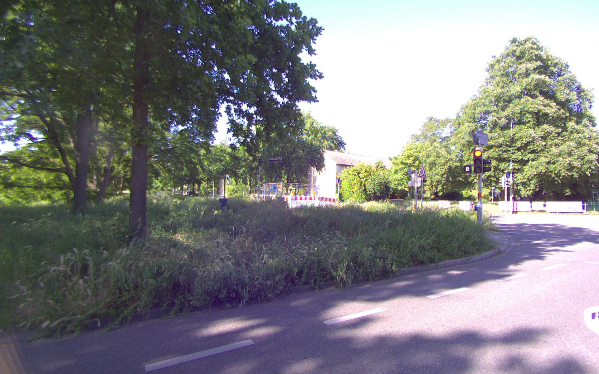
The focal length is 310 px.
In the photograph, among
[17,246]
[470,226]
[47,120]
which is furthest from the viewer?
[47,120]

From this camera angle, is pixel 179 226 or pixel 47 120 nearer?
pixel 179 226

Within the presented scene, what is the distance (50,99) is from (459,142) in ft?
110

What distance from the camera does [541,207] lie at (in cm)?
2821

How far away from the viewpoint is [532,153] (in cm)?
2728

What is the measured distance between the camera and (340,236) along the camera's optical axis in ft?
23.8

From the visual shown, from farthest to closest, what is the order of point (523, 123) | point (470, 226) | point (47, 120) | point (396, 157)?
point (396, 157)
point (523, 123)
point (47, 120)
point (470, 226)

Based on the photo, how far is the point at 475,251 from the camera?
26.1 ft

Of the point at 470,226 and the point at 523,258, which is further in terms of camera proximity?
the point at 470,226

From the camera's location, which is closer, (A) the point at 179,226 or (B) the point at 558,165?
(A) the point at 179,226

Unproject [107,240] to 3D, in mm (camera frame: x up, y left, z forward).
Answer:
(-889, 3530, 5590)

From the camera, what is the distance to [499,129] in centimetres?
2900

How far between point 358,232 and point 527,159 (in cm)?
2605

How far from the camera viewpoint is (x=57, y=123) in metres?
17.6

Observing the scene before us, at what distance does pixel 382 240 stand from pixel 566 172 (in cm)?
2718

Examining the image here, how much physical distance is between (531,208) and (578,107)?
382 inches

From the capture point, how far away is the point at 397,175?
132ft

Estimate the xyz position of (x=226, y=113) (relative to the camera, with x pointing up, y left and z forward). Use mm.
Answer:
(1794, 1853, 7542)

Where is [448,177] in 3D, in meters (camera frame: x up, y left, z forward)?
(1.21, -15.29, 32.00)

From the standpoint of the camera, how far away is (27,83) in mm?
6293

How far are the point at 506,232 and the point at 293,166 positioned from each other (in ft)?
69.4

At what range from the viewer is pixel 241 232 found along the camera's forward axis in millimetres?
5984

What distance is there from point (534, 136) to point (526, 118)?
214cm
